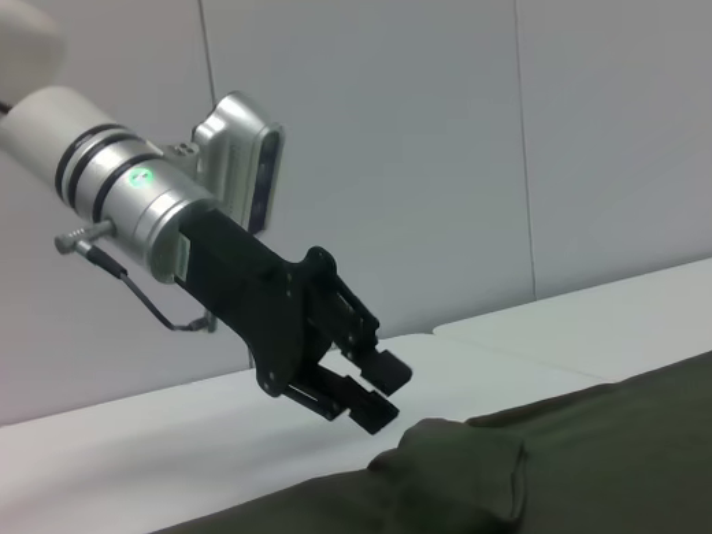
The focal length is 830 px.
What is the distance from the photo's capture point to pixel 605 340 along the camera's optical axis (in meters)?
0.809

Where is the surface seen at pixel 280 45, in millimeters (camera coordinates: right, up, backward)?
(-78, 227, -856)

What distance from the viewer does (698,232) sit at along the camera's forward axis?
115.8 cm

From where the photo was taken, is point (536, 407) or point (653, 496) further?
point (536, 407)

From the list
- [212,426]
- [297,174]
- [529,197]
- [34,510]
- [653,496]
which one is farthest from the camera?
[529,197]

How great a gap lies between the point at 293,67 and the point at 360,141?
0.354ft

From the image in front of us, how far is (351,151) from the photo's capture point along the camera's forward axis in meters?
0.905

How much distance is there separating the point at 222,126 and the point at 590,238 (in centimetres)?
65.4

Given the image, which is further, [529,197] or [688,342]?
[529,197]

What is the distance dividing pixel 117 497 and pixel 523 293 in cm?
61.5

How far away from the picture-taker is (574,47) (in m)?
1.034

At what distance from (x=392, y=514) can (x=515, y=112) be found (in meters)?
0.660

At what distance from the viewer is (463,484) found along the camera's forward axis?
48.3 cm

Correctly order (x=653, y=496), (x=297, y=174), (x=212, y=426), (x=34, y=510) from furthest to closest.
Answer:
(x=297, y=174), (x=212, y=426), (x=34, y=510), (x=653, y=496)

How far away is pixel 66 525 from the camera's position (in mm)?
525

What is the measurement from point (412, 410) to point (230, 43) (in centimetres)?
41.2

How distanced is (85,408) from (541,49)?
0.663 metres

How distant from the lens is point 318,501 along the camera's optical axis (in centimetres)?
49.1

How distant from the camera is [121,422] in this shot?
0.728 m

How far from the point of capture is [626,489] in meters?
0.470

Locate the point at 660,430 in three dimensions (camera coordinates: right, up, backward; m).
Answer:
(0.203, -0.109, -0.553)

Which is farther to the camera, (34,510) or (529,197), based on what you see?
(529,197)

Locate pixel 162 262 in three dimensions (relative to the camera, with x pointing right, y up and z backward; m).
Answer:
(-0.114, 0.003, -0.491)
